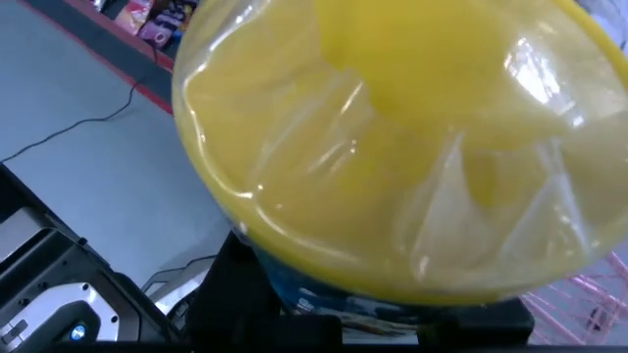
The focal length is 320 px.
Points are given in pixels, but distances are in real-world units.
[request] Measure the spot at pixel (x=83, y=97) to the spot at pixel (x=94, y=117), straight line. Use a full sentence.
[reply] The distance separating the spot at pixel (x=83, y=97) and the spot at pixel (x=94, y=117) is roughly 0.143 meters.
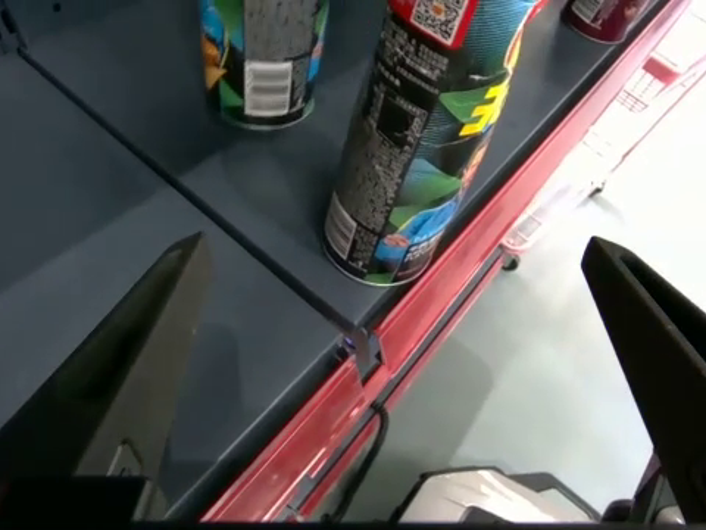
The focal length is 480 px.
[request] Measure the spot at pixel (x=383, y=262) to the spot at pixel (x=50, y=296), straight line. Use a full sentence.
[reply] The distance separating the spot at pixel (x=383, y=262) and the spot at pixel (x=50, y=296) is roughly 0.165 meters.
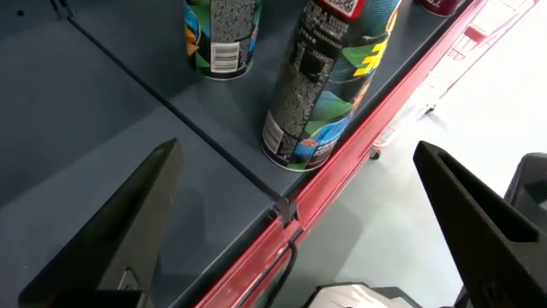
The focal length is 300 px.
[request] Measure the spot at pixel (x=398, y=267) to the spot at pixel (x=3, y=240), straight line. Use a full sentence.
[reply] The distance separating the spot at pixel (x=398, y=267) and the spot at pixel (x=3, y=240) is roughly 1.288 meters.
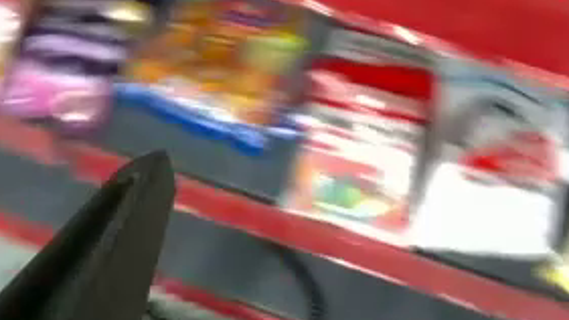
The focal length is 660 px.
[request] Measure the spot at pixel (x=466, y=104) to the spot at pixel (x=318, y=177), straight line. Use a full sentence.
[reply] The distance separating the spot at pixel (x=466, y=104) and the spot at pixel (x=318, y=177) is roughly 0.159 meters.
